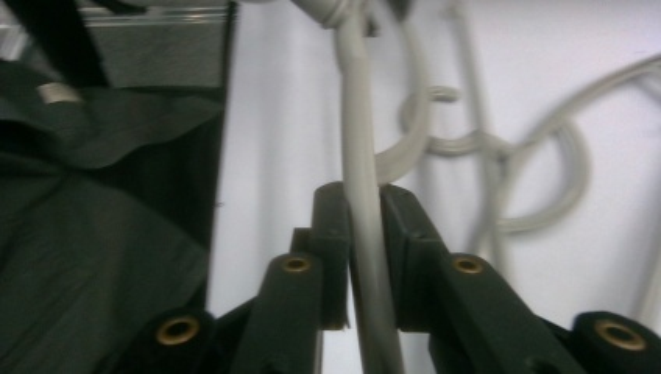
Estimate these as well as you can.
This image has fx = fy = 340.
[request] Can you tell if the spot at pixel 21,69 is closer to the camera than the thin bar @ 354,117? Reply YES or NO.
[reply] NO
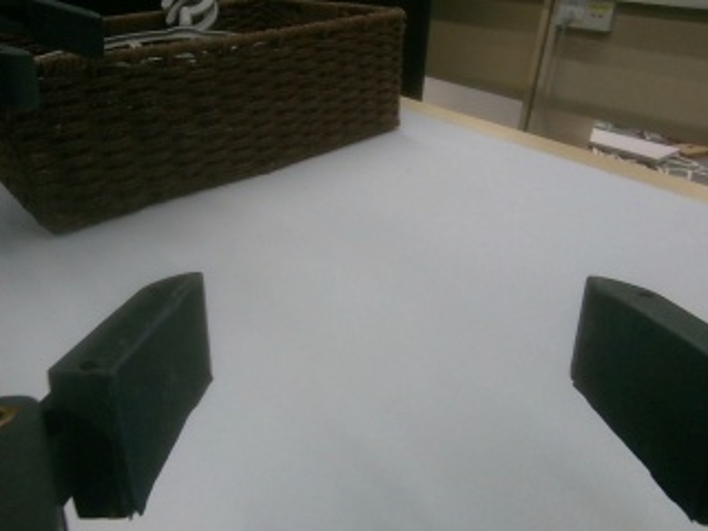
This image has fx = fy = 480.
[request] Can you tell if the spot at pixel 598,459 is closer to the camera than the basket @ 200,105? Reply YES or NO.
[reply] YES
